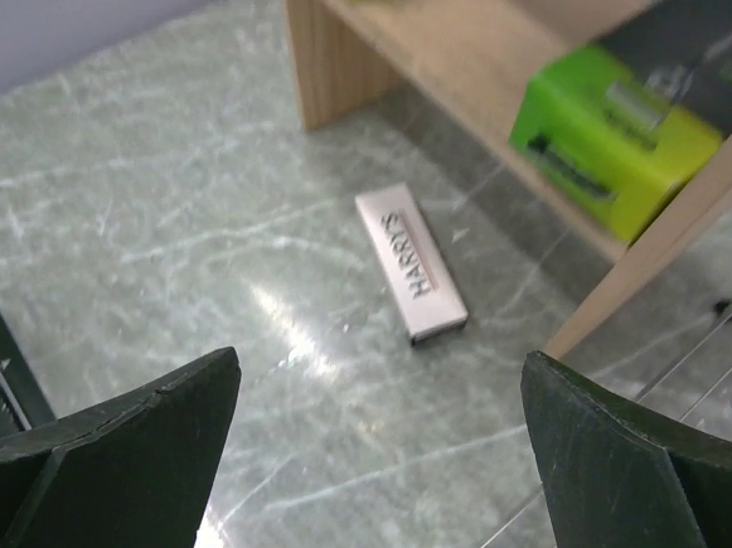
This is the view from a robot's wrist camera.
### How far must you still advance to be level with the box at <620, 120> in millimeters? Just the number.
155

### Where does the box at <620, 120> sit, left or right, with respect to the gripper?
right

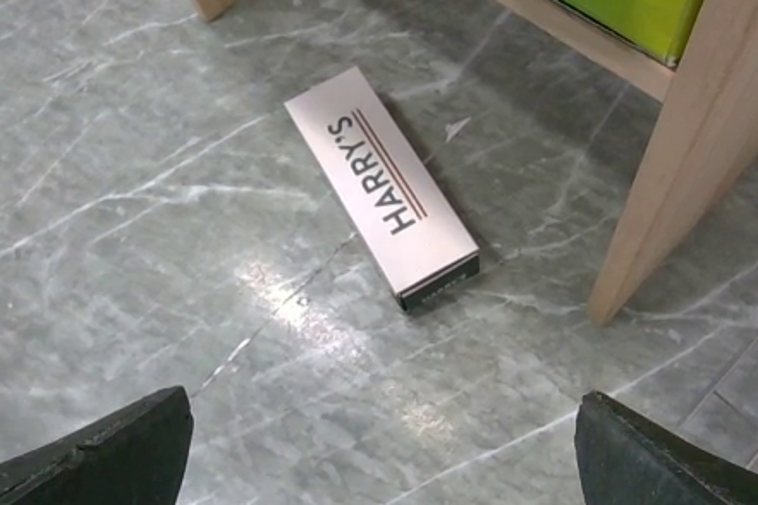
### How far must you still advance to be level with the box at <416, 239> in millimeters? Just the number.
219

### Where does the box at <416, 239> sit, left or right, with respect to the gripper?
right

